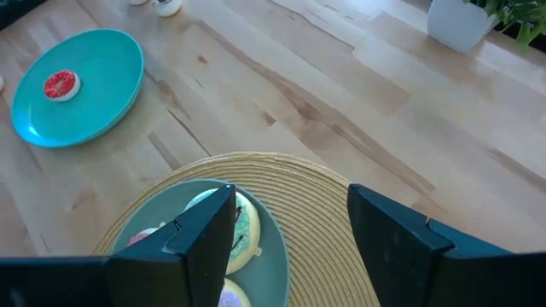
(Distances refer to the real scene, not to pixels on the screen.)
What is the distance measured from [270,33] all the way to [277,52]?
38 millimetres

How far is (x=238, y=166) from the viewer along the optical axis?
31.7 centimetres

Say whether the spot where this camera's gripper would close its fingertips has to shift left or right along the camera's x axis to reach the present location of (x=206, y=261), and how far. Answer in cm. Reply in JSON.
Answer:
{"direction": "left", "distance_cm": 2.7}

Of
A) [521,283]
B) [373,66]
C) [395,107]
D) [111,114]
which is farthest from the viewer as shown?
[111,114]

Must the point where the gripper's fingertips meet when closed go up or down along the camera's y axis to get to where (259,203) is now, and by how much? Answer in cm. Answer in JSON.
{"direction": "down", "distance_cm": 3.1}

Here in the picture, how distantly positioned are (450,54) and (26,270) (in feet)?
1.36

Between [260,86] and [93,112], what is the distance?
236 millimetres

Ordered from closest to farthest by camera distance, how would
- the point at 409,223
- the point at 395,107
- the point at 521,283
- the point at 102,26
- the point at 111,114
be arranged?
the point at 521,283, the point at 409,223, the point at 395,107, the point at 111,114, the point at 102,26

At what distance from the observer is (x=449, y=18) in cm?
31.2

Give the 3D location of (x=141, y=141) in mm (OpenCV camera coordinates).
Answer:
(-167, -16, 358)

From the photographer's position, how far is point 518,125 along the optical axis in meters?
0.29

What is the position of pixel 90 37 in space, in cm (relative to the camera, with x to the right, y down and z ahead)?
(-27.5, -17.7, 41.9)

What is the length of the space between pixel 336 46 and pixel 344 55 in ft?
0.06

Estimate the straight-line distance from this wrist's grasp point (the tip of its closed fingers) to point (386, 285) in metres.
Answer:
0.04

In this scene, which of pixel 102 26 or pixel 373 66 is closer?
pixel 373 66

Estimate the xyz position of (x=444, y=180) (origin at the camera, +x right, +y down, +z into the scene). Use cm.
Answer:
(17.5, 2.7, 28.0)

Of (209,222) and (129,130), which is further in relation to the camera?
(129,130)

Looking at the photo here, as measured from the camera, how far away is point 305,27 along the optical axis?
390 millimetres

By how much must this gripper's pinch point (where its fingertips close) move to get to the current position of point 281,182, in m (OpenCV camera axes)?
(0.000, 0.012, 0.194)

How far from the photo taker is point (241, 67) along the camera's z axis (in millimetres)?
380

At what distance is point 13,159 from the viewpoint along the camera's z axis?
0.38 metres

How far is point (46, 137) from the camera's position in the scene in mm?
369

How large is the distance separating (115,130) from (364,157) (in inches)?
12.58

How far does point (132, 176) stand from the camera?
1.113 ft

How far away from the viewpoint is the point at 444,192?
275 millimetres

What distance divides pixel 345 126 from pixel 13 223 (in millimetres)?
420

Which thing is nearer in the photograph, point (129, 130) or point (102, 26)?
point (129, 130)
